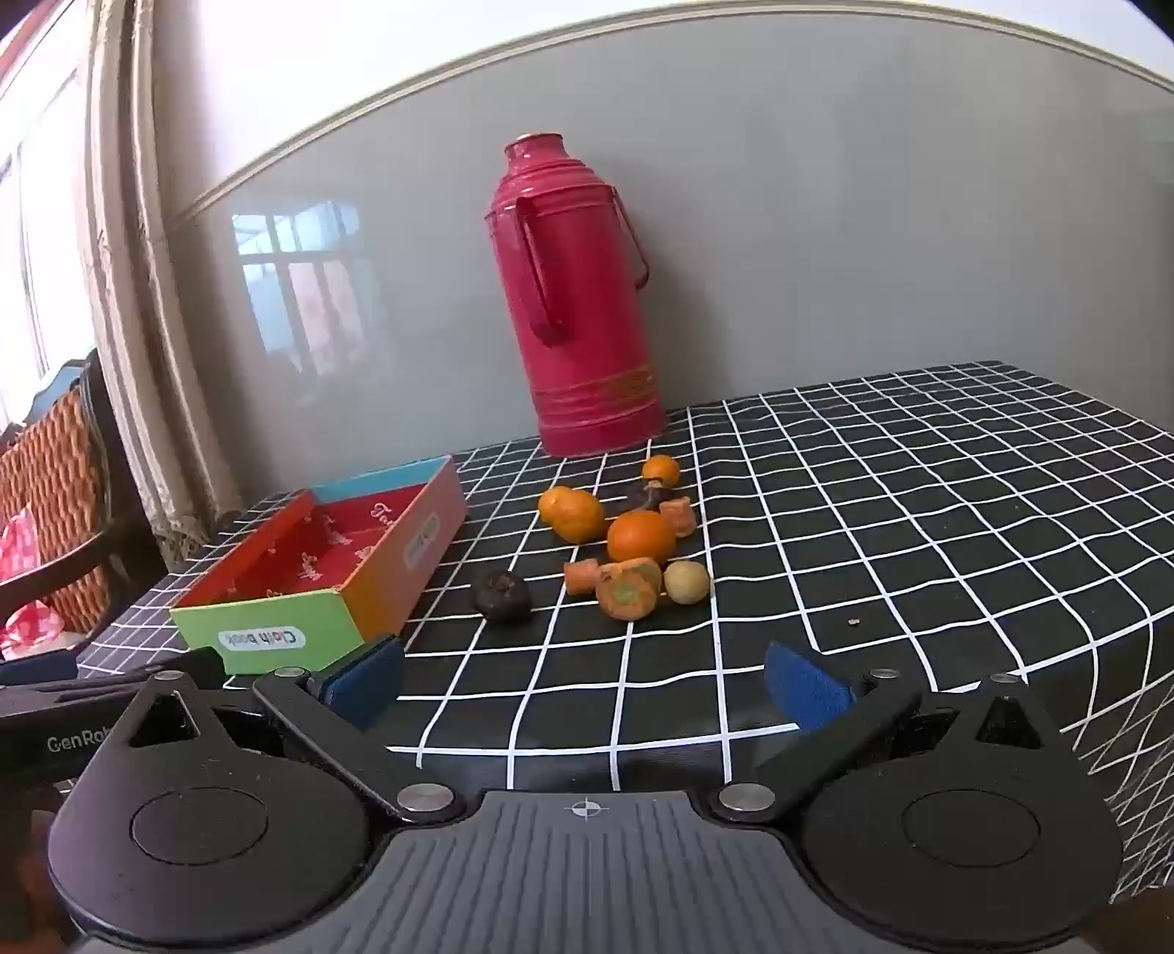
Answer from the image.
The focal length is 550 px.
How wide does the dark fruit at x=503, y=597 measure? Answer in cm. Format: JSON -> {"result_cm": 3.4}
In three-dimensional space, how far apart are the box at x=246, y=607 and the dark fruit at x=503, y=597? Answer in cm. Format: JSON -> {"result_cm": 15.8}
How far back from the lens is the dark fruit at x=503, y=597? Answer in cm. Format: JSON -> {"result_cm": 30.7}
